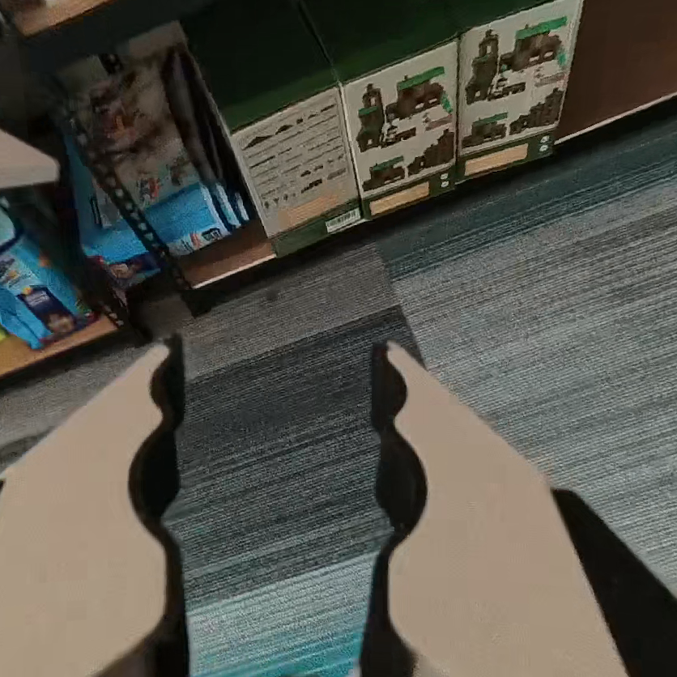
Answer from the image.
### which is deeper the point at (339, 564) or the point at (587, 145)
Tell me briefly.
The point at (587, 145) is further away.

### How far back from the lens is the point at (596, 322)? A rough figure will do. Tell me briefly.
Roughly 4 ft.

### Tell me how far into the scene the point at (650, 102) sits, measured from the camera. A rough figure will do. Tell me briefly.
Approximately 5 ft.

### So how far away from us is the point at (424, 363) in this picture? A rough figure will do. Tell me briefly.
4 ft from the camera.

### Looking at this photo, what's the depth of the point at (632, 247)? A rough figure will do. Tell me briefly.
The point at (632, 247) sits about 4 ft away.

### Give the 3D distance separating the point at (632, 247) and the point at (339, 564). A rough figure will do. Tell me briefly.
Roughly 3 ft.

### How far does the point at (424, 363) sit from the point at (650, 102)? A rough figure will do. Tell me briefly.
Approximately 2 ft.

